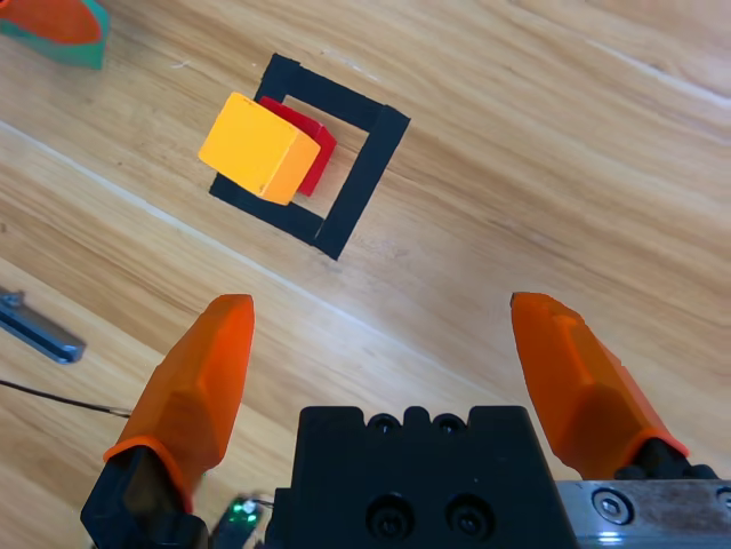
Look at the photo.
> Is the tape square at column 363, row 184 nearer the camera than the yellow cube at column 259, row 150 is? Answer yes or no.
No
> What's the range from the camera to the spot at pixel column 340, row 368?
30.0 centimetres
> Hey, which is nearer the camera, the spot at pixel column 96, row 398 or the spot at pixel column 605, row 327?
The spot at pixel column 605, row 327
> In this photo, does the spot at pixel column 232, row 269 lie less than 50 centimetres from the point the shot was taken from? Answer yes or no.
Yes
